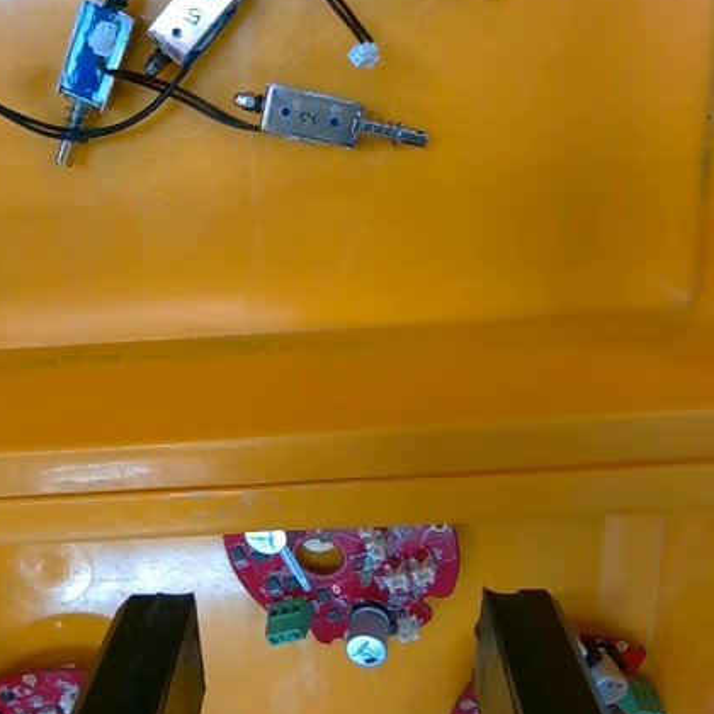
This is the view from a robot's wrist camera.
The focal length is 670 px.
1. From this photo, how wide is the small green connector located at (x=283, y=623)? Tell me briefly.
Something like 0.7 inches.
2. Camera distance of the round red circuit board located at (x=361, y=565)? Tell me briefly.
The camera is 10.1 inches from the round red circuit board located at (x=361, y=565).
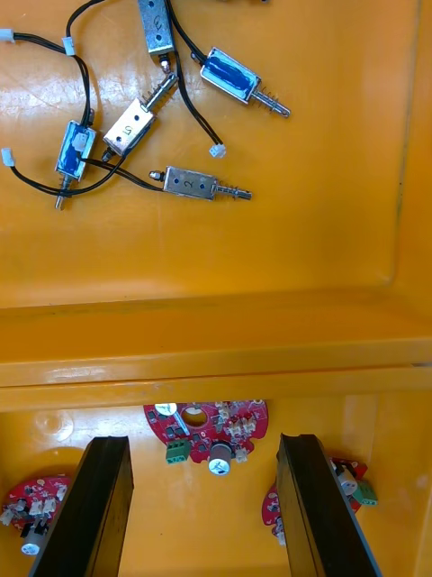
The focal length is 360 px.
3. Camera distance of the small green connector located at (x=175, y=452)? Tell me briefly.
The camera is 10.3 inches from the small green connector located at (x=175, y=452).
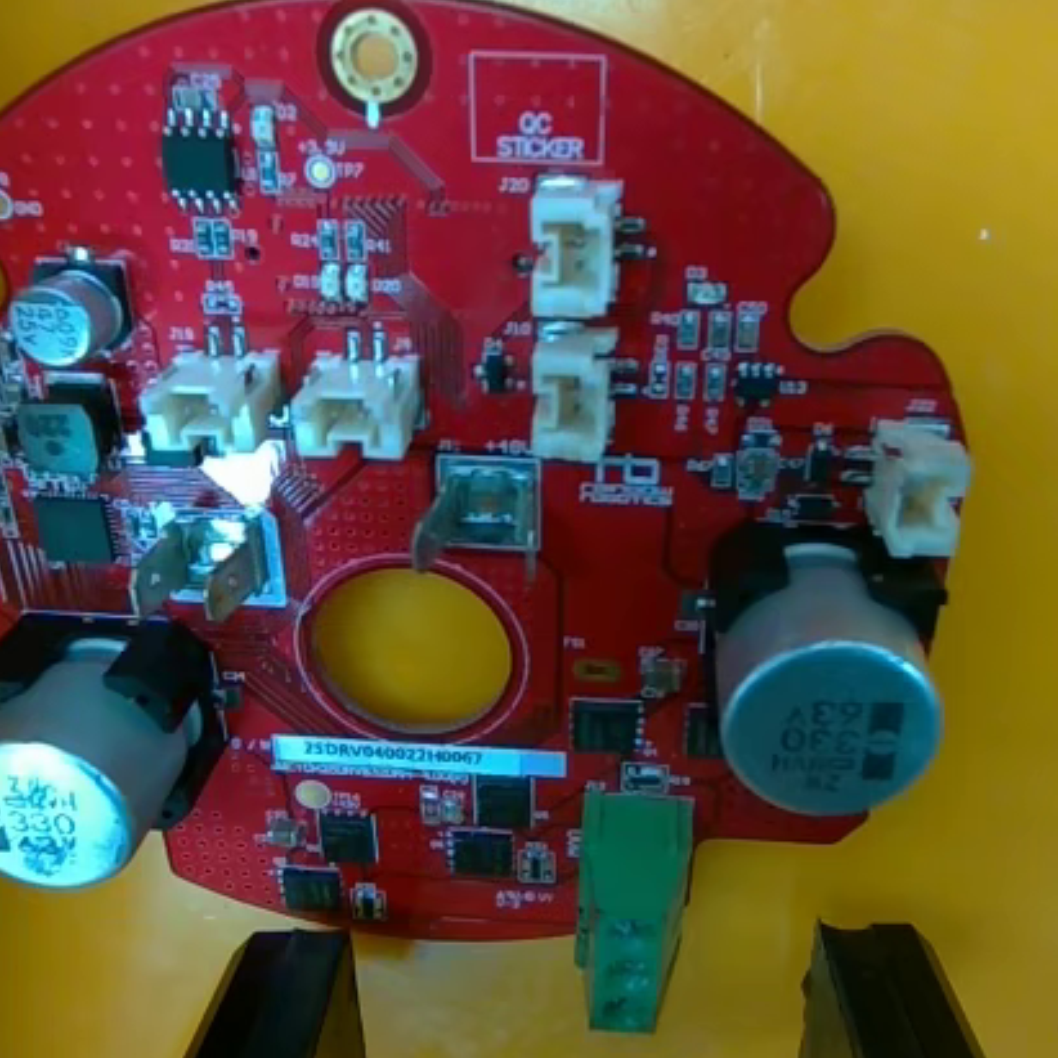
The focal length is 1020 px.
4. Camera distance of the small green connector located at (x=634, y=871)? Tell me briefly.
The camera is 3.6 inches from the small green connector located at (x=634, y=871).
